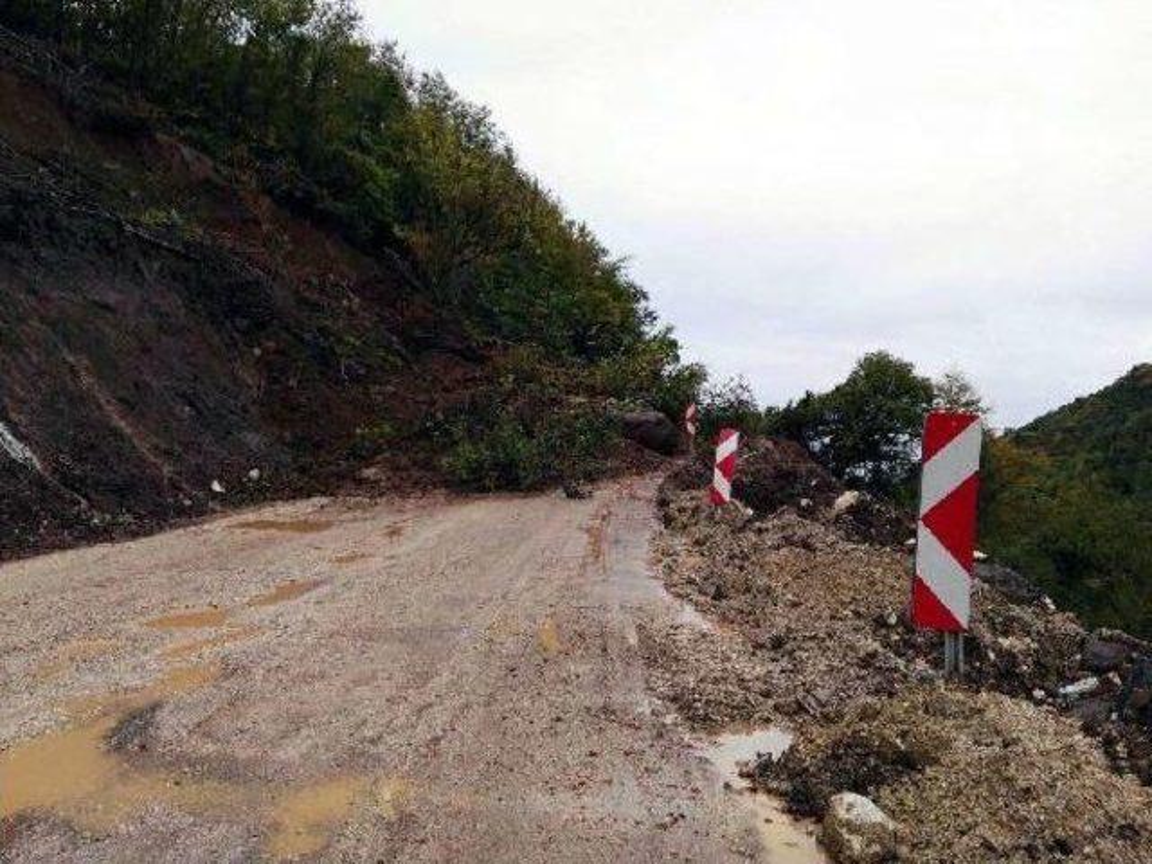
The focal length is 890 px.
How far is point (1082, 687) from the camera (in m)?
5.00
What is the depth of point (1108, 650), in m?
5.52
